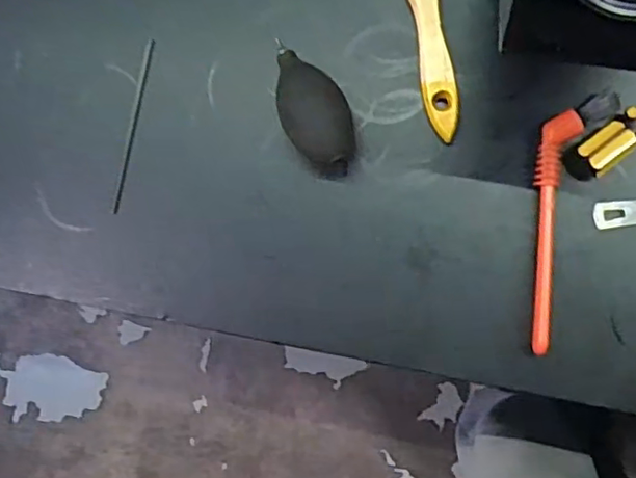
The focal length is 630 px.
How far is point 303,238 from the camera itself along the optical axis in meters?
0.413

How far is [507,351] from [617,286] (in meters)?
0.079

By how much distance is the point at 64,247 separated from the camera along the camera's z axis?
437mm

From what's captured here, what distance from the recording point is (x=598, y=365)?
0.383m

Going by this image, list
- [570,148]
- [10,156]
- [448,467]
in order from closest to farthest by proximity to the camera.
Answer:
[570,148] → [10,156] → [448,467]

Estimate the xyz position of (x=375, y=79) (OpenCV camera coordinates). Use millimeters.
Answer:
(37, -101, 398)

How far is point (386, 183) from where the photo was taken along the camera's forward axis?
402mm

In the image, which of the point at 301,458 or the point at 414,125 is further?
the point at 301,458

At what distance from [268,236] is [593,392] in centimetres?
22.5

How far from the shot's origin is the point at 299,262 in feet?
1.353

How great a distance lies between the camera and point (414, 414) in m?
1.304

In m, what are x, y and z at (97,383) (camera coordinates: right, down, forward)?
(-0.522, 0.343, 1.482)

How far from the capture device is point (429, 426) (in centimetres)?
130.6

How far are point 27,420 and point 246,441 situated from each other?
0.533m

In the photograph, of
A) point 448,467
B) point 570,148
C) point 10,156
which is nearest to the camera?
point 570,148

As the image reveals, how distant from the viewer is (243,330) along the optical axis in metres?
0.411

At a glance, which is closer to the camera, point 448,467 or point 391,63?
point 391,63

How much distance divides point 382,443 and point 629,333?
3.359 ft

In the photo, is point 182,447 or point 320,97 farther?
point 182,447

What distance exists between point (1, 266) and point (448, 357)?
0.311 m

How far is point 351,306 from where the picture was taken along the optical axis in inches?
15.75

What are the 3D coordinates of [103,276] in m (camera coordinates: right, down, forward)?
(-0.148, 0.026, 0.434)

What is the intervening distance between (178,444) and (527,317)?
1.166 metres
